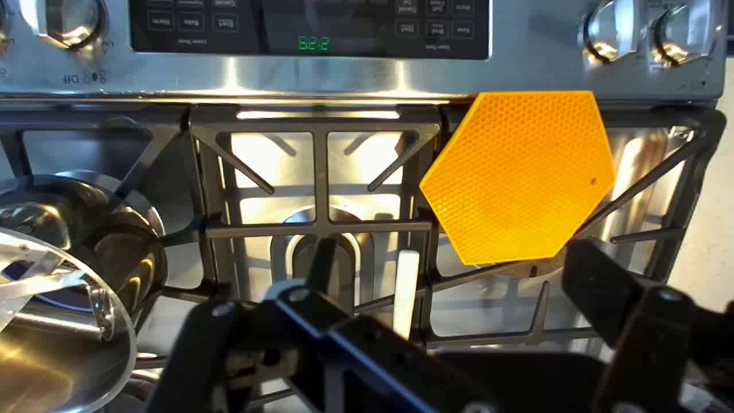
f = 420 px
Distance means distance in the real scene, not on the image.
If I drew a straight line from point (x=710, y=151) to point (x=671, y=69), how long would it be?
Answer:
Roughly 9.3 centimeters.
Compare point (x=182, y=209) with point (x=280, y=257): which one is closer to the camera?
Answer:
Point (x=182, y=209).
Which is at a greater distance from the camera, point (x=710, y=151) or point (x=332, y=73)?
Answer:
Point (x=710, y=151).
Taking 50 centimeters as the threshold, is point (x=671, y=69) beyond it from the camera? (yes/no)
Answer:
No.
Camera-to-whole coaster @ (x=522, y=177) range?
Answer:
Roughly 38.2 centimeters.
the depth at point (x=666, y=112)?
Answer:
Roughly 39.2 centimeters.
Give me the depth of point (x=499, y=72).
Answer:
Roughly 36.8 centimeters.
